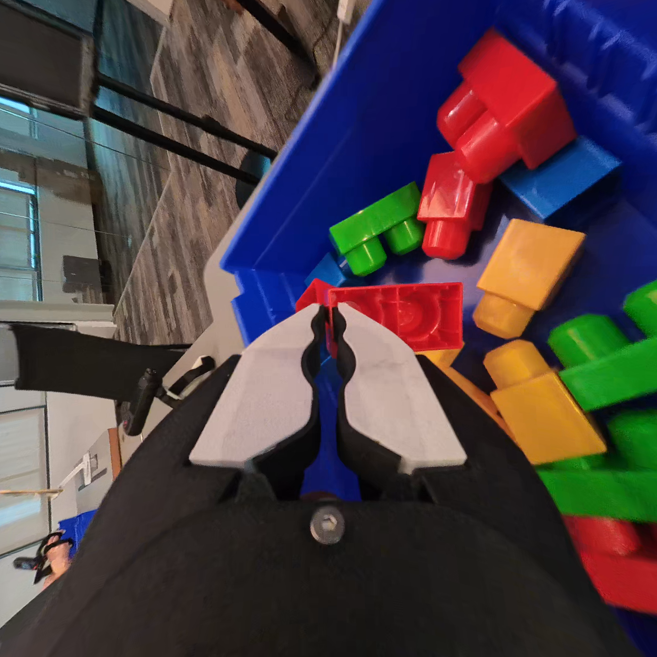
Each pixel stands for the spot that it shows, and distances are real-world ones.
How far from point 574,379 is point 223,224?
7.097 feet

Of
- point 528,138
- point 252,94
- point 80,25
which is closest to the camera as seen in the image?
point 528,138

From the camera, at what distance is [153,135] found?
1.222m

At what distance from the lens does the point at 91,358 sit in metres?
0.775

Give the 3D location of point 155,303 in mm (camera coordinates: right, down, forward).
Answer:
(-1849, -260, 2999)

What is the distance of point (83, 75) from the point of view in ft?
2.053

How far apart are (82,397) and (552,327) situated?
511.2 centimetres

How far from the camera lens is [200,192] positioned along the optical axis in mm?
2225

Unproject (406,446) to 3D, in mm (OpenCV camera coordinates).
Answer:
(18, 28, 66)

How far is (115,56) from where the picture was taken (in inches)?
154.43

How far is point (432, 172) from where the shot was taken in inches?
6.72

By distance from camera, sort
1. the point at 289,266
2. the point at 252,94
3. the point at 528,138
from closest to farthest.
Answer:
the point at 528,138
the point at 289,266
the point at 252,94

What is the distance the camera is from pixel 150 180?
3.042 metres

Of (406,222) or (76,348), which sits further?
(76,348)

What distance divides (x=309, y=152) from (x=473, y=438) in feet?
0.540

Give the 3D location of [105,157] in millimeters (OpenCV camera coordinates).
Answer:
(-3540, -2700, 4473)

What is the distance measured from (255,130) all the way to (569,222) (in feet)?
6.555

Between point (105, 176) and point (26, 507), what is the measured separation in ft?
15.286

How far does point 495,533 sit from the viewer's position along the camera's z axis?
48 millimetres

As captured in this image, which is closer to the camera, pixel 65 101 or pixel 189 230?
pixel 65 101

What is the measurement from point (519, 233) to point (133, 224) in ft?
14.511

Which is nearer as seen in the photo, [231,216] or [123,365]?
[123,365]

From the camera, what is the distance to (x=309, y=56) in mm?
1368
